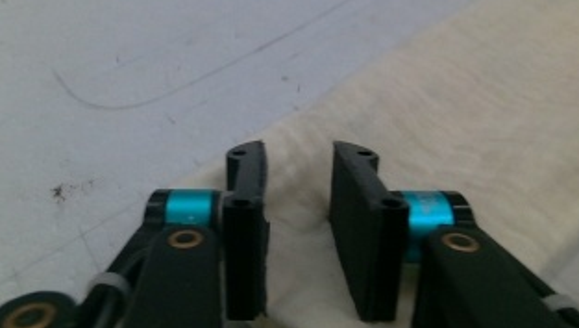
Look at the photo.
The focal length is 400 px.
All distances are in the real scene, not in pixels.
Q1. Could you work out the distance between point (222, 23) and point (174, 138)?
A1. It's about 61 mm.

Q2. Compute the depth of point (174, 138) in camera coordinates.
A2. It's roughly 133 mm from the lens.

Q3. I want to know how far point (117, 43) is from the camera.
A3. It's about 158 mm away.

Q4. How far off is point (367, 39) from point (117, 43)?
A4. The distance is about 101 mm.

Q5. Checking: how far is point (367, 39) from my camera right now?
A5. Roughly 163 mm from the viewpoint.

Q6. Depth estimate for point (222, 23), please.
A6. I'd say 166 mm.

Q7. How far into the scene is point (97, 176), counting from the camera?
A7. It's 124 mm away.

